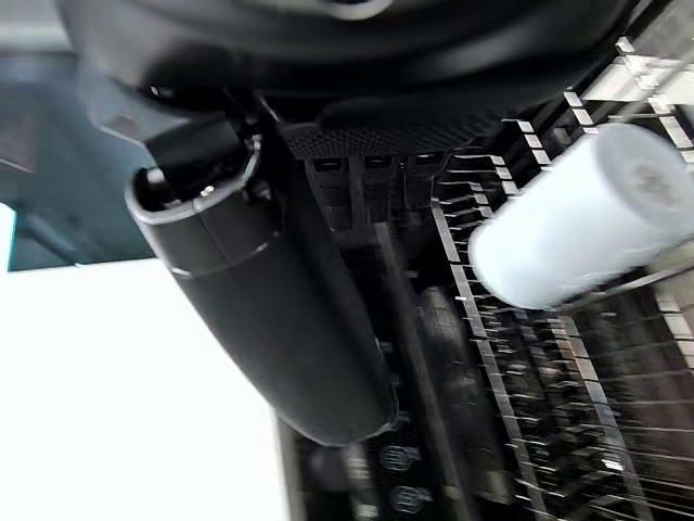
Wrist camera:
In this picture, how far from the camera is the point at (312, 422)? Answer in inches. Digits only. 3.5
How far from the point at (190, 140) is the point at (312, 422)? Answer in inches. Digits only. 2.9
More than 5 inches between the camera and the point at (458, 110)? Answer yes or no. No
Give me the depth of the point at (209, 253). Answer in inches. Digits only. 2.1
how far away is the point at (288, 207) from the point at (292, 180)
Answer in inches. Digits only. 0.3
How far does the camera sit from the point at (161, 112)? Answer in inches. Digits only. 1.9
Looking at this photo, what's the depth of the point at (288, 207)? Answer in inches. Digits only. 2.3
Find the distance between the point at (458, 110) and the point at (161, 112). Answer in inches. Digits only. 1.9
